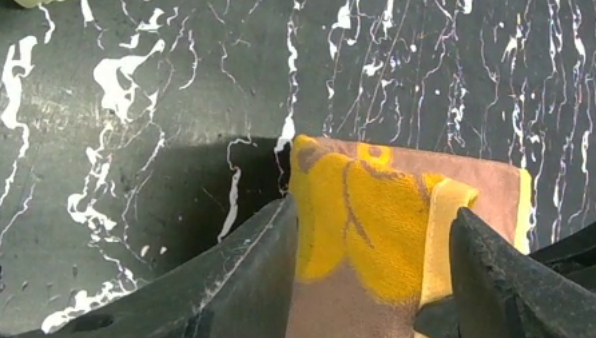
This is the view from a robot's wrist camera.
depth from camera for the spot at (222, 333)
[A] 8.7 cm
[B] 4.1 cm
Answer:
[A]
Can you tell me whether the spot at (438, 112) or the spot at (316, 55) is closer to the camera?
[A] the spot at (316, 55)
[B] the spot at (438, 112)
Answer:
[A]
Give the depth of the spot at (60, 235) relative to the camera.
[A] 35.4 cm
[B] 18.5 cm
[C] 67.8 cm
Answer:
[A]
